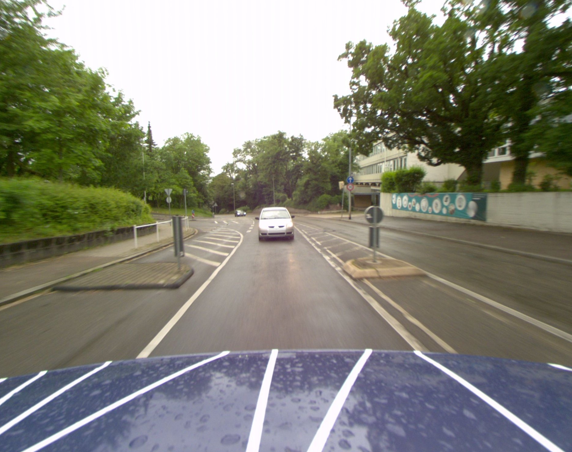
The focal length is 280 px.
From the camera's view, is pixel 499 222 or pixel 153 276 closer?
pixel 153 276

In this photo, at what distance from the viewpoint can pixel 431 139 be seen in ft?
54.4

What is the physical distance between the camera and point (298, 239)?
1378cm

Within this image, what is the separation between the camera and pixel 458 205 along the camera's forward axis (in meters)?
16.4

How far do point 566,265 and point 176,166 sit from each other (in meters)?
56.7

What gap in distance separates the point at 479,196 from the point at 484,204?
0.61 metres

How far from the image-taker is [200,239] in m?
15.4

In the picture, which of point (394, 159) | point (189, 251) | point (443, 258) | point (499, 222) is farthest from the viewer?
point (394, 159)

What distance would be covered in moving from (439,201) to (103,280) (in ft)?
61.7

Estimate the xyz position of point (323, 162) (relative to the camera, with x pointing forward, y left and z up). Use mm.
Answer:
(42224, -5607, 9801)

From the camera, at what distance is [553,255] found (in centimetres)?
777

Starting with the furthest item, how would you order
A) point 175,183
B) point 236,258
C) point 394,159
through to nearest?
point 175,183 → point 394,159 → point 236,258

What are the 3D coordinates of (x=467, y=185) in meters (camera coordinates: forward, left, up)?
(17.90, -11.42, 2.57)

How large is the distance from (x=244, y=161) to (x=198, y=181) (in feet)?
50.7

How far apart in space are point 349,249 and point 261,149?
187 feet

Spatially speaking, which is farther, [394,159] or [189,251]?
[394,159]

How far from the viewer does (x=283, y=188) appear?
6757cm

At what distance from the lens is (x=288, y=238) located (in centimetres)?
1416

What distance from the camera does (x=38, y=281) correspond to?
6292 mm

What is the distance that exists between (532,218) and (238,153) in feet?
224

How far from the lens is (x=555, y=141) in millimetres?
9976

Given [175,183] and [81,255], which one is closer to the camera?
[81,255]

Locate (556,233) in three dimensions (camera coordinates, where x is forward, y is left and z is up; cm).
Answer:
(1076, -999, -24)
